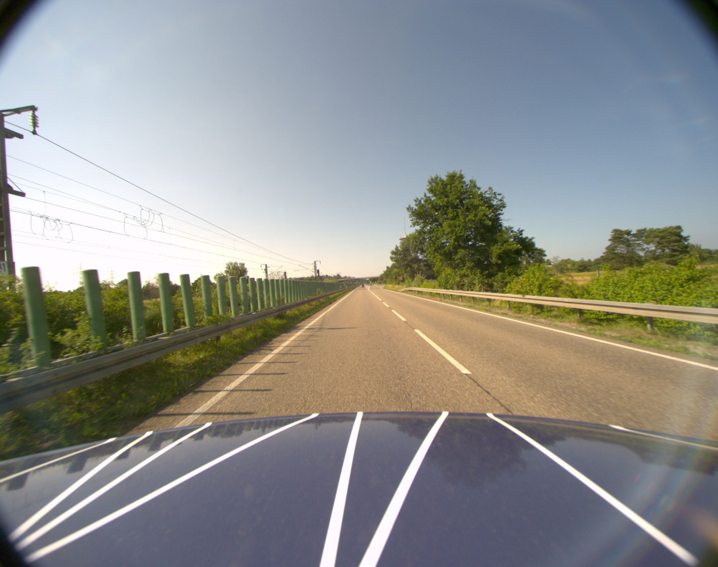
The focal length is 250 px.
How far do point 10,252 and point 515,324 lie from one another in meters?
17.7

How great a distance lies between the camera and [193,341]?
5.20 meters

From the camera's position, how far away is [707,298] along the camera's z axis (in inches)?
254

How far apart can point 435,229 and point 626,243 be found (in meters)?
83.5

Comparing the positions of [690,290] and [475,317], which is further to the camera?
[475,317]

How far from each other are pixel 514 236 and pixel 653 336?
1433 centimetres

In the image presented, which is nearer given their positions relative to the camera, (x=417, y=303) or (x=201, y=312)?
(x=201, y=312)

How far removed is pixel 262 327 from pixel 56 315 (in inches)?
193

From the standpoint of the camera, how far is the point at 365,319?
11.7 metres

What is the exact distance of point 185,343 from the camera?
16.3ft

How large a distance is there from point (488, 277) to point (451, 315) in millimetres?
13616

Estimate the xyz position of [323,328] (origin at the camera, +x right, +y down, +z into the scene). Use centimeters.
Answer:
(-143, 162, 977)

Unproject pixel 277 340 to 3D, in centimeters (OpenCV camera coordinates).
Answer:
(-256, 168, 782)

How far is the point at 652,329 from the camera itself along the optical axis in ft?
20.5

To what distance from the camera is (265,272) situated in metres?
66.0

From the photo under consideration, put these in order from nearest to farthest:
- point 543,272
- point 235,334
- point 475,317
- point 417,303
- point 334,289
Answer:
point 235,334, point 475,317, point 543,272, point 417,303, point 334,289

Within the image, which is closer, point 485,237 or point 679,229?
point 485,237

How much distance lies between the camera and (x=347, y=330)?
9.14 meters

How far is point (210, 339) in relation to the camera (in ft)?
19.4

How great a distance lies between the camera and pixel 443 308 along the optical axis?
15.0 meters

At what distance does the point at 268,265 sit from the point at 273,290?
203 ft

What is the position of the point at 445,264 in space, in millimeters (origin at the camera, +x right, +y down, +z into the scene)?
(8899, -2299, 26480)

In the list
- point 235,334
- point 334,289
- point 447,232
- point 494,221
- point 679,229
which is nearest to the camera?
point 235,334
